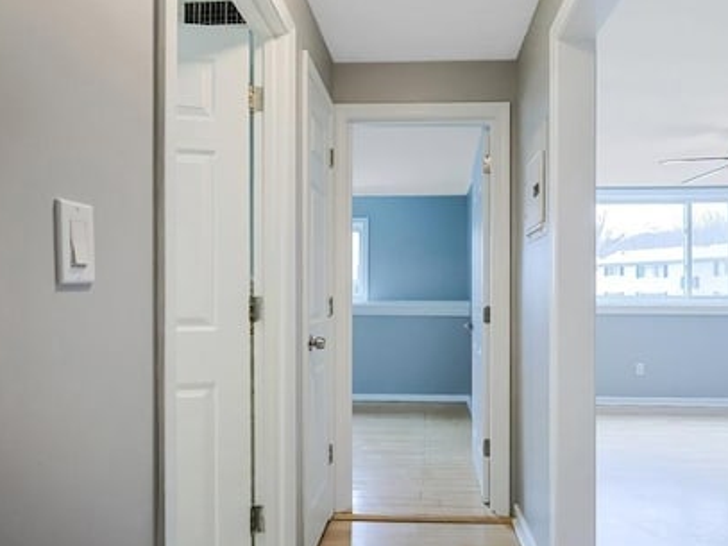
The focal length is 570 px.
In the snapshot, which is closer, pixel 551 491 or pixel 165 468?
pixel 165 468

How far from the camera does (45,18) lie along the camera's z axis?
2.47 ft

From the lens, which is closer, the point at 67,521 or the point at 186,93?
the point at 67,521

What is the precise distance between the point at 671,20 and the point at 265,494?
8.36ft

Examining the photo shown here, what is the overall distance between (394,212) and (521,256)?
359 centimetres

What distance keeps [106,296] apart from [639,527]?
283 centimetres

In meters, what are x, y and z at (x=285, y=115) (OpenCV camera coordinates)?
(-0.27, -0.54, 1.99)

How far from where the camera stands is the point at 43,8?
751mm

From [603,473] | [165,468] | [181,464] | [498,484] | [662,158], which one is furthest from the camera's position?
[662,158]

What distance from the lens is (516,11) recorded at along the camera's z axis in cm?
242

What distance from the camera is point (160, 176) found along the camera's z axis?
3.41 feet

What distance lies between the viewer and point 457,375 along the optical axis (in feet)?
19.6

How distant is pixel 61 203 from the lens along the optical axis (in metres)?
0.78

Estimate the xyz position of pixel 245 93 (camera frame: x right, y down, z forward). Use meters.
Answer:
(-0.39, -0.59, 1.94)

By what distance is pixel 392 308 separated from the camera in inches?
238

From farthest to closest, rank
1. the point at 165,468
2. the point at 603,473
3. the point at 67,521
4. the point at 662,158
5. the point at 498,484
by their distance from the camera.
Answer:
the point at 662,158, the point at 603,473, the point at 498,484, the point at 165,468, the point at 67,521

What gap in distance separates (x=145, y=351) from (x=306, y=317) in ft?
4.08

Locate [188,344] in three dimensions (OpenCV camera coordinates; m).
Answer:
(-0.57, 0.24, 1.90)

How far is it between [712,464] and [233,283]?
3603 millimetres

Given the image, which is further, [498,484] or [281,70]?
[498,484]

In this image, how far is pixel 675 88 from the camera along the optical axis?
3212mm

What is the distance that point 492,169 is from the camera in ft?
9.52

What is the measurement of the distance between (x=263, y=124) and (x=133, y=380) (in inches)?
47.8
